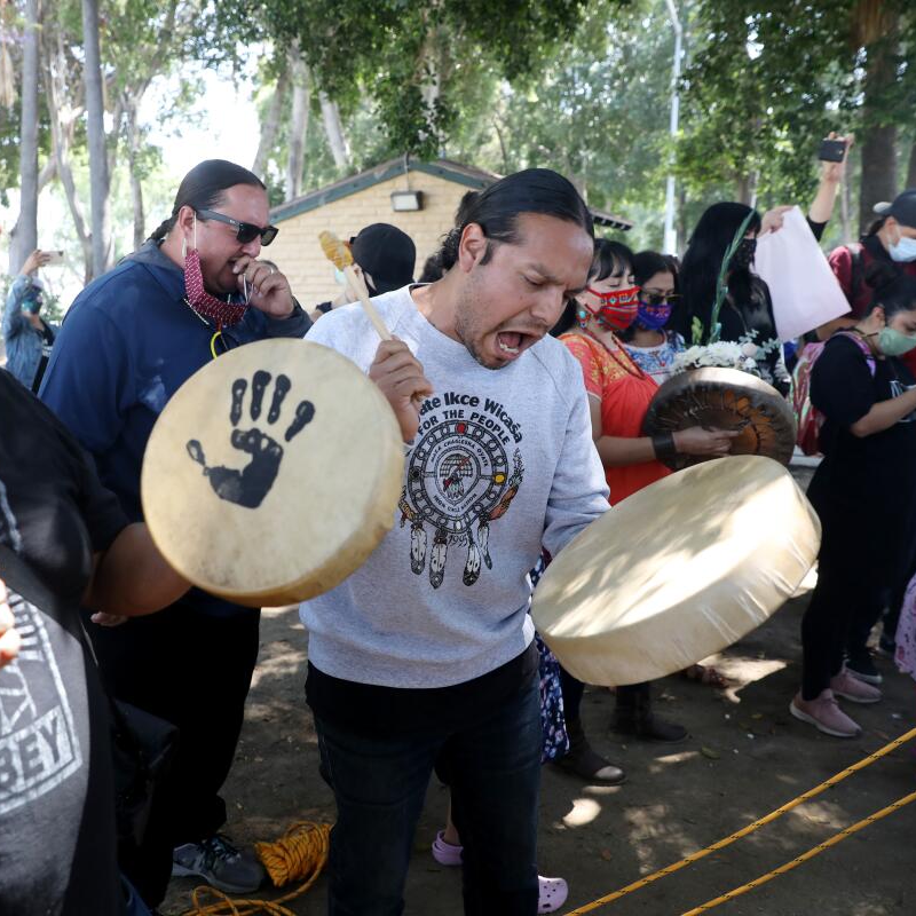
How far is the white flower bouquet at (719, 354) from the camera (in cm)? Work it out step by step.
Endpoints: (675, 357), (756, 356)
Physical size ~ 34.8 cm
Size in the image = sqrt((756 - 675)**2 + (357 - 356)**2) = 81 px
Focal length ~ 930 px
Depth = focal length * physical size / size in the image = 930 * 34.8 / 81 = 399.6 cm
